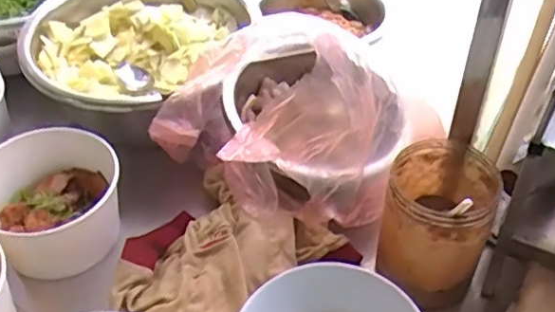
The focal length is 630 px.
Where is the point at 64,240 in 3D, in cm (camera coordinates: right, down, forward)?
(-18.7, 7.4, 55.0)

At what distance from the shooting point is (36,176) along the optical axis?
651 mm

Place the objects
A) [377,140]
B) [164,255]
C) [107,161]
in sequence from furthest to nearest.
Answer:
1. [107,161]
2. [164,255]
3. [377,140]

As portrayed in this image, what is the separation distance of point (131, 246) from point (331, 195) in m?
0.210

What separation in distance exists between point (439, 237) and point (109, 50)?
0.486 meters

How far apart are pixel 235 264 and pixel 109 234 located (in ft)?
0.424

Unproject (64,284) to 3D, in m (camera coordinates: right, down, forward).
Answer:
(-0.203, 0.122, 0.594)

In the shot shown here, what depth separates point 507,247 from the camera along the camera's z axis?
521 mm

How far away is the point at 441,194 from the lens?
22.96 inches

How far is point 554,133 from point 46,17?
1.918ft

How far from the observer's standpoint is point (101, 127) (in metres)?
0.676

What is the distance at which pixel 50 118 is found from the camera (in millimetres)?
654

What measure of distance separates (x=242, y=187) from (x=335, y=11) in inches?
15.66

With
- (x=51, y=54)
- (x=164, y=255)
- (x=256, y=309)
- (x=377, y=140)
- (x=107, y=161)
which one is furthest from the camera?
(x=51, y=54)

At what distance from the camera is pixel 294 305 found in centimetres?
49.0

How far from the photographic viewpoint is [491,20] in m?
0.472

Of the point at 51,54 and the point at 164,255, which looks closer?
the point at 164,255

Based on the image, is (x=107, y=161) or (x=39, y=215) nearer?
(x=39, y=215)

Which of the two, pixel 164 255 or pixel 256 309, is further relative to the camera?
pixel 164 255

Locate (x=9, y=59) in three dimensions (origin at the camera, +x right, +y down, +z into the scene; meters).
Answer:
(-0.334, -0.121, 0.777)

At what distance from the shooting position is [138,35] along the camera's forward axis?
2.643ft

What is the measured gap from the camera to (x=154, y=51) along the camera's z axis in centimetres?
77.2

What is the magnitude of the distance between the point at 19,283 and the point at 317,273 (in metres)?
0.282
